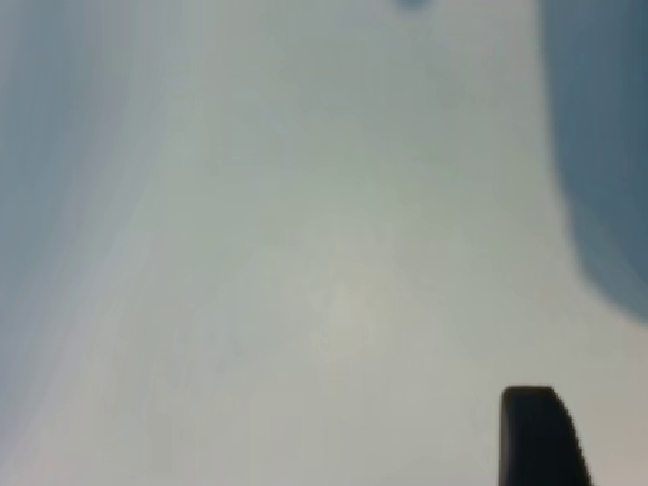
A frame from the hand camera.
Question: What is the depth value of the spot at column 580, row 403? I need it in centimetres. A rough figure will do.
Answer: 23 centimetres.

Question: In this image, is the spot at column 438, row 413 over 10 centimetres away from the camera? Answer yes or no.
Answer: Yes.

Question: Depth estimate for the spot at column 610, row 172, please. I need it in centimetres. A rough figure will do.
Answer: 21 centimetres.

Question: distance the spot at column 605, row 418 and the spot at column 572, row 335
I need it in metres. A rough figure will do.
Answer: 0.03 metres.

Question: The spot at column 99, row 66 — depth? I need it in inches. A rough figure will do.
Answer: 8 inches.

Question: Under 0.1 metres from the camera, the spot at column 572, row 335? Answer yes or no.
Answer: No.

